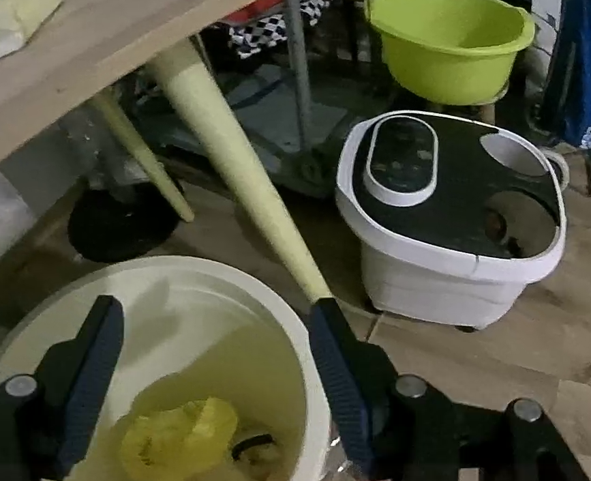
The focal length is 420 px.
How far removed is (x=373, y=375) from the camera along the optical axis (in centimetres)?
8.8

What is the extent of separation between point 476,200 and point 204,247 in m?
0.67

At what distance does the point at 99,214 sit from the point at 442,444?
1.20 metres

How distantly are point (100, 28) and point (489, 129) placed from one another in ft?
2.27

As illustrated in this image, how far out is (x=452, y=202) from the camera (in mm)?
600

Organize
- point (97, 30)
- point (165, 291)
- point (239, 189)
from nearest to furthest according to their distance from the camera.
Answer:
1. point (97, 30)
2. point (165, 291)
3. point (239, 189)

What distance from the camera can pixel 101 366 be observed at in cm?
8.9

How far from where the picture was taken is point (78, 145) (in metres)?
1.02

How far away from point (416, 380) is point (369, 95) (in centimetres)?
122.0

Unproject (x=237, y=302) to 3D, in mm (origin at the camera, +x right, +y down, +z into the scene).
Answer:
(-38, 41, 274)

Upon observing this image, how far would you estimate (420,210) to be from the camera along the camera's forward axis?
1.950ft

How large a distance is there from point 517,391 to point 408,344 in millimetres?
259

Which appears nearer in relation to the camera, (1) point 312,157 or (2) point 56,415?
(2) point 56,415

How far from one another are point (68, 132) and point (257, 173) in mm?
837

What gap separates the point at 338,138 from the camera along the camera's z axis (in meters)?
1.03

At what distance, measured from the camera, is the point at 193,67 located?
1.081 feet

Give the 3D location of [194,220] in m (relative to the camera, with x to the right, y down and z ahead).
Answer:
(-0.269, -0.054, 1.096)

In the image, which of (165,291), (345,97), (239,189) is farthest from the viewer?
(345,97)

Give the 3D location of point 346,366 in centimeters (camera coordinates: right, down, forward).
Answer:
(1.2, 2.8, 9.1)

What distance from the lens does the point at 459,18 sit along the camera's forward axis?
0.93 m

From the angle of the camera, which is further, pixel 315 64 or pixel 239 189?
pixel 315 64

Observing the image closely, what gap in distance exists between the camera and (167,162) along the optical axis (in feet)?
4.08

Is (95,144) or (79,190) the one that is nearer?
(95,144)
